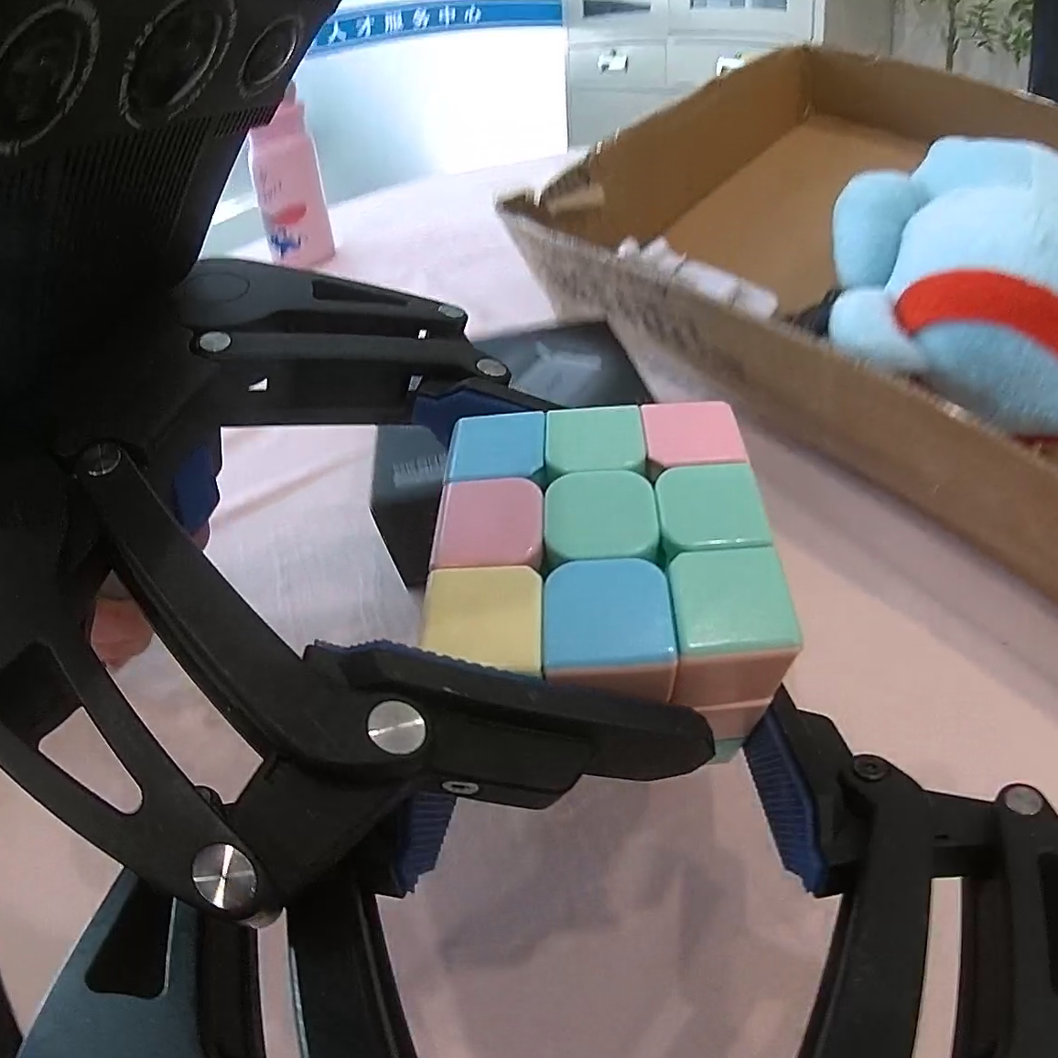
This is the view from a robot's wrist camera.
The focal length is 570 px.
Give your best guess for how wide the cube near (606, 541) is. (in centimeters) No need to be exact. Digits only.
2

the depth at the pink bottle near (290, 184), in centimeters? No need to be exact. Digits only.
36

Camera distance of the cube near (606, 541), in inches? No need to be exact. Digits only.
4

